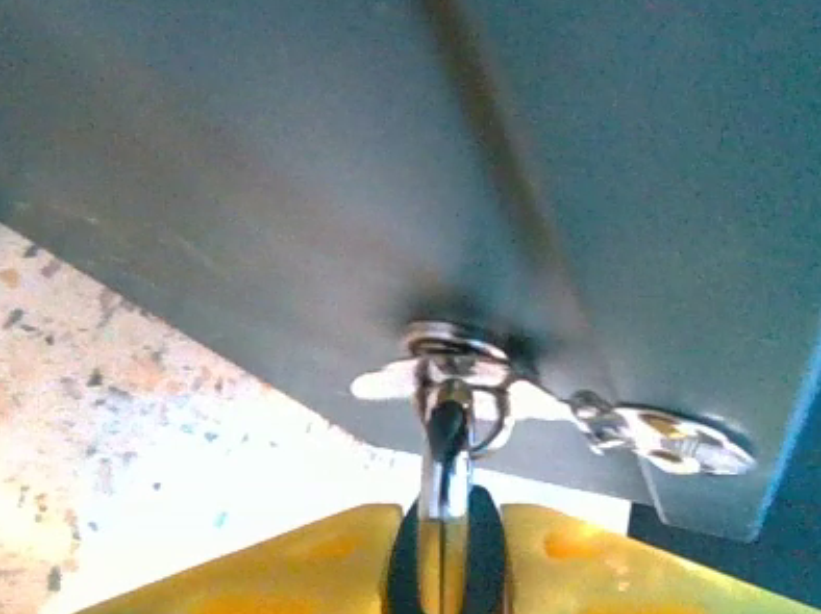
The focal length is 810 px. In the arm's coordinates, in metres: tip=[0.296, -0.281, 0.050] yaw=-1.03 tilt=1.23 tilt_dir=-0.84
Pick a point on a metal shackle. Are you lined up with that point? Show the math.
Metal shackle: pixel (444, 479)
Where the gripper would land if lowered vertically: (163, 478)
Error right in the picture ≈ -0.012 m (as if seen from straight overhead; perspective puts the point's pixel right of the landing spot)
Error up in the picture ≈ 0.017 m
Picture right, in the arm's axes = (cos(yaw), sin(yaw)) = (cos(-1.03), sin(-1.03)) = (0.515, -0.857)
Picture up, in the arm's axes = (-sin(yaw), cos(yaw)) = (0.857, 0.515)
Move = error right · picture right + error up · picture up = -0.012 · (0.515, -0.857) + 0.017 · (0.857, 0.515) = (0.008, 0.019) m
Goal = tip + move = (0.296, -0.281) + (0.008, 0.019) = (0.304, -0.262) m
Length of the move = √(0.008² + 0.019²) = 0.021 m
Lined up (within 0.02 m)? 0.021 ≥ 0.02, so no
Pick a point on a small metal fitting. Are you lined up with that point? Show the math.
Small metal fitting: pixel (451, 365)
Where the gripper would land if lowered vertically: (163, 478)
Error right in the picture ≈ -0.005 m (as if seen from straight overhead; perspective puts the point's pixel right of the landing spot)
Error up in the picture ≈ 0.025 m
Picture right, in the arm's axes = (cos(yaw), sin(yaw)) = (cos(-1.03), sin(-1.03)) = (0.515, -0.857)
Picture up, in the arm's axes = (-sin(yaw), cos(yaw)) = (0.857, 0.515)
Move = error right · picture right + error up · picture up = -0.005 · (0.515, -0.857) + 0.025 · (0.857, 0.515) = (0.019, 0.017) m
Goal = tip + move = (0.296, -0.281) + (0.019, 0.017) = (0.315, -0.264) m
Length of the move = √(0.019² + 0.017²) = 0.025 m
Lined up (within 0.02 m)? 0.025 ≥ 0.02, so no
